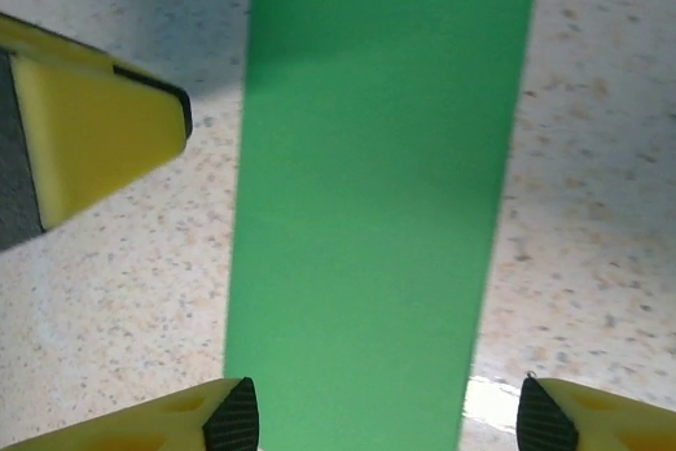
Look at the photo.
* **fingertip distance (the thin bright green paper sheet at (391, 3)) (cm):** 11.0
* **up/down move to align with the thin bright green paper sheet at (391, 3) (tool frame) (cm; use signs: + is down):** -6.2
